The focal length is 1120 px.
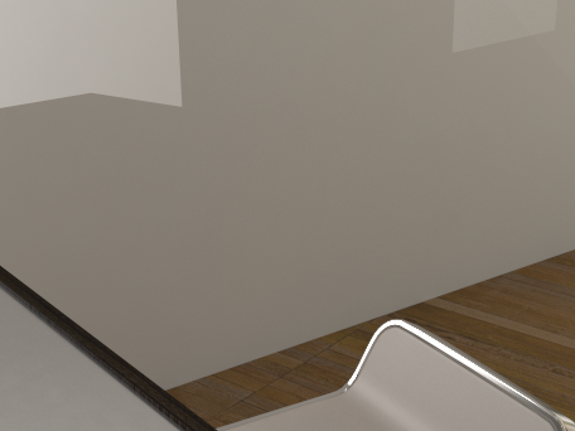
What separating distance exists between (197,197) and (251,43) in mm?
431

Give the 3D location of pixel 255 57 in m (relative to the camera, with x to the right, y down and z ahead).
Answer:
(-0.09, -0.42, 3.01)

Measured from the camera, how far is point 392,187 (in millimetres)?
3464

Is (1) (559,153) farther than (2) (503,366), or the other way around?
(1) (559,153)

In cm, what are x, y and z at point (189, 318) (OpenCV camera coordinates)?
(-27, 29, 312)

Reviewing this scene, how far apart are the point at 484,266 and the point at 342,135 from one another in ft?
2.87

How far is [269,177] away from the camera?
3.15 metres

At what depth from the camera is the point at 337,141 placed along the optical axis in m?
3.27

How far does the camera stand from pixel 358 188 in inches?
133

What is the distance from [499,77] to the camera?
142 inches

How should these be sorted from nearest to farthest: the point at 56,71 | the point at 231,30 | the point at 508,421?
the point at 508,421
the point at 56,71
the point at 231,30

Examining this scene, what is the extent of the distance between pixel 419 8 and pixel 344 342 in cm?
102

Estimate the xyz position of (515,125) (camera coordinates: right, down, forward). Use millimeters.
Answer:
(752, -296, 3729)

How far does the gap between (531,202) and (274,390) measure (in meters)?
1.28

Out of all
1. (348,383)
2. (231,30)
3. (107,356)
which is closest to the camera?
(107,356)

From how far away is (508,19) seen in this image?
356 cm

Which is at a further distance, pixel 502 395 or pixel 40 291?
pixel 40 291

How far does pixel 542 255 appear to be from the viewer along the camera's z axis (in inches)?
159

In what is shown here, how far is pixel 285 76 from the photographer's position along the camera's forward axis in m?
3.09

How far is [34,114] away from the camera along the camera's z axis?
105 inches

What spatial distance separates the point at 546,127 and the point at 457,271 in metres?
0.58

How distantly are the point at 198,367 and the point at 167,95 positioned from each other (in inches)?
31.9
